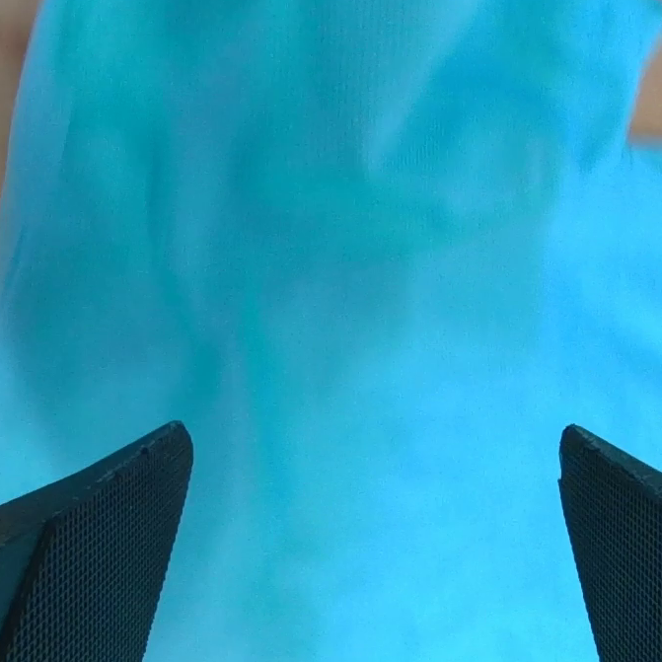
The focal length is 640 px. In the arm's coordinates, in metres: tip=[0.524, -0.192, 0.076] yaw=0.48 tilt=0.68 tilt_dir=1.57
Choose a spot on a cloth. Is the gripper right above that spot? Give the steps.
Cloth: at (352, 256)
Spot straight below the gripper: (314, 370)
Error right in the picture ≈ 0.013 m
Error up in the picture ≈ 0.035 m
Picture right, in the arm's axes = (cos(yaw), sin(yaw)) = (cos(0.48), sin(0.48)) = (0.887, 0.462)
Picture up, in the arm's axes = (-sin(yaw), cos(yaw)) = (-0.462, 0.887)
Move = error right × picture right + error up × picture up = 0.013 × (0.887, 0.462) + 0.035 × (-0.462, 0.887) = (-0.005, 0.037) m
Goal = tip + move = (0.524, -0.192) + (-0.005, 0.037) = (0.519, -0.155) m
Distance to move = √((-0.005)² + 0.037²) = 0.037 m
Lined up (within 0.02 m)? 0.037 ≥ 0.02, so no
